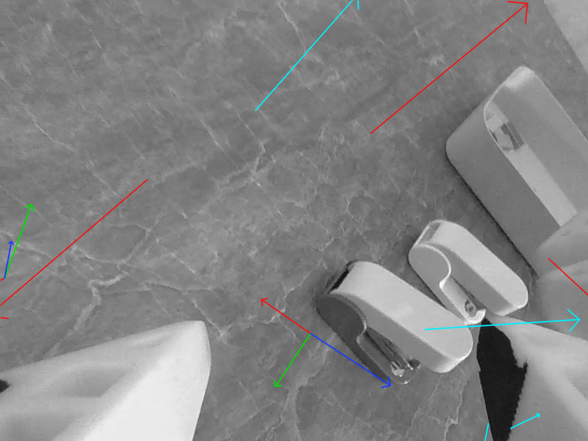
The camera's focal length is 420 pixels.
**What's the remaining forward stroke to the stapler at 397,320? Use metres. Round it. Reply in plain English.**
In the gripper's forward direction, the gap from the tips to the stapler at 397,320 measures 0.07 m.

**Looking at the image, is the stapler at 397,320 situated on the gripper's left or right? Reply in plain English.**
Relative to the end effector, the stapler at 397,320 falls on the right.

